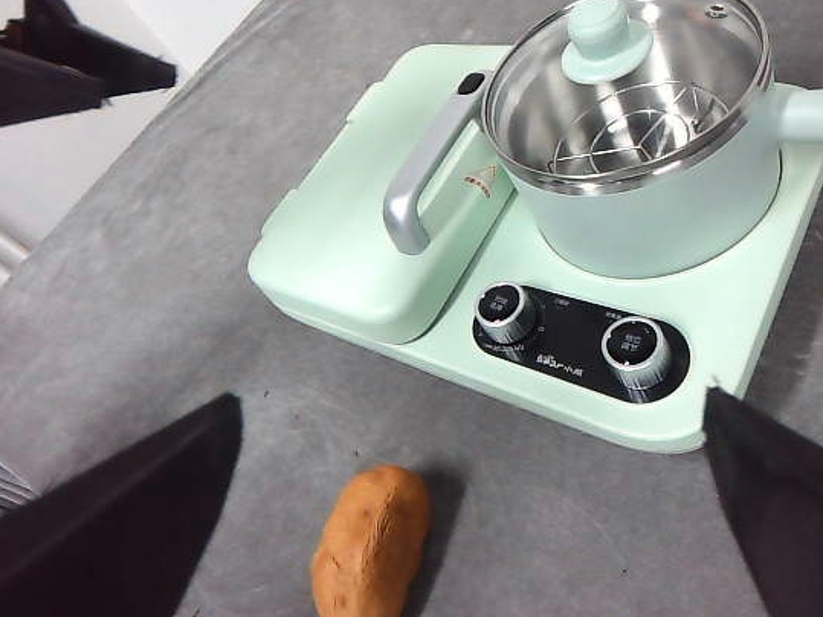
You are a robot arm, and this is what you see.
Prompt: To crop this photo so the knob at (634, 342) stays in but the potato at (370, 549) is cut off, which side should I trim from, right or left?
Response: left

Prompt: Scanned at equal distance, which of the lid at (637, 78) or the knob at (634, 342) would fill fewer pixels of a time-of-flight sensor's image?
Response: the knob

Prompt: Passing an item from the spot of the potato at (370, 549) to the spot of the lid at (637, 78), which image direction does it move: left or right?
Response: right

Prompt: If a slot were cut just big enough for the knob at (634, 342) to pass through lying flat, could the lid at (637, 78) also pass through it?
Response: no

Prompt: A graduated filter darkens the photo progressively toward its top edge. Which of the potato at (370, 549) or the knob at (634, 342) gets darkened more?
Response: the knob

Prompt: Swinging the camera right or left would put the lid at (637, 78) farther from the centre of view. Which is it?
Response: left

